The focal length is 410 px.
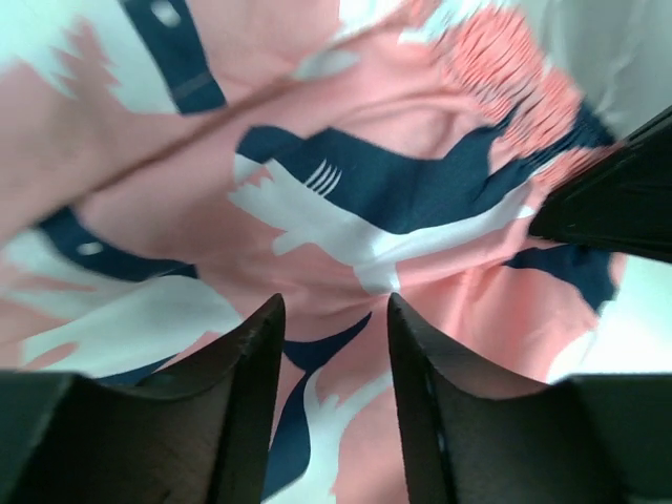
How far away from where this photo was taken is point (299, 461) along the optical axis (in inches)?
6.64

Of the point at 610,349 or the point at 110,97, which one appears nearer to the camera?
the point at 110,97

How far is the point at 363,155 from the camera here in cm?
15.8

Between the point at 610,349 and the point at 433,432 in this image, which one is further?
the point at 610,349

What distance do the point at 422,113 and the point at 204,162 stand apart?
0.087 meters

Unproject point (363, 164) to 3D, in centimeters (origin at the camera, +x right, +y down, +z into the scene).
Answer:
(1.1, -3.7, 15.8)

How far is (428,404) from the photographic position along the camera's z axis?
80mm

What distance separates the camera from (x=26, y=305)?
5.51 inches

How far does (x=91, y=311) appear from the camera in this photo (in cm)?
14.9

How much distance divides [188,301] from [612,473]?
14.8cm

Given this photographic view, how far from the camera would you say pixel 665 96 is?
0.607 ft

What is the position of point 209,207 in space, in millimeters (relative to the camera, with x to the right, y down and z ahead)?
(-46, -19, 149)

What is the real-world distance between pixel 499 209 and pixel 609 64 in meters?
0.085

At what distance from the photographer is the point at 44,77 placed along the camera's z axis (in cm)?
13.1

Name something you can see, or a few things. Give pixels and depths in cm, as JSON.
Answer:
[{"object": "printed cloth", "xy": [347, 201], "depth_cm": 15.9}]

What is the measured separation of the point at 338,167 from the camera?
15.7 cm

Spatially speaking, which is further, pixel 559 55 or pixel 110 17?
pixel 559 55

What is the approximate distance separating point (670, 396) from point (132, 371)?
0.158 meters
